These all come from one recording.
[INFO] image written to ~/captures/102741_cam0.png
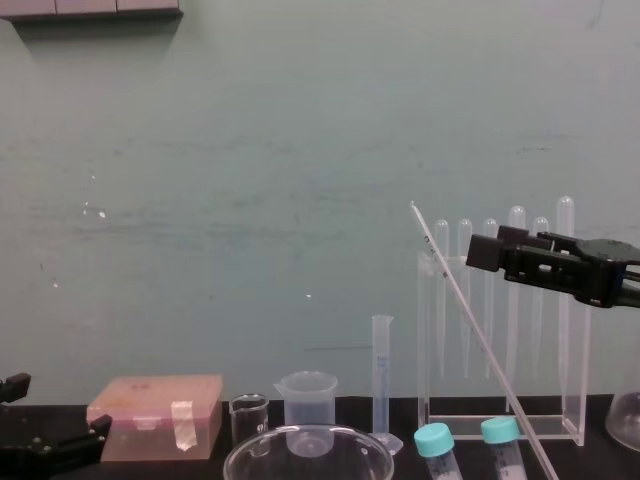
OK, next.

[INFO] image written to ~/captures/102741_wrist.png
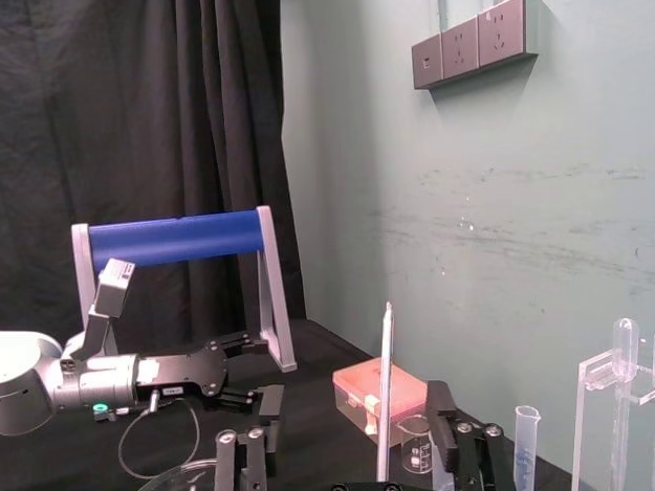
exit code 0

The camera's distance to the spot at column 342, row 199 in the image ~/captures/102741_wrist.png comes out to 4.2 feet.
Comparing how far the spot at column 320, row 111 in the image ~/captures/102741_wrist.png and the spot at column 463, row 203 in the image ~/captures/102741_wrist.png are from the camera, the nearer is the spot at column 463, row 203 in the image ~/captures/102741_wrist.png.
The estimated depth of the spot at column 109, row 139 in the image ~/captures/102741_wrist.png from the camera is 4.0 feet.
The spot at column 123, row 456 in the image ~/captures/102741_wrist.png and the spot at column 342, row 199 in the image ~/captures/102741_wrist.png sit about 3.0 feet from each other.
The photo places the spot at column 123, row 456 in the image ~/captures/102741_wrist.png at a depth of 1.7 feet.
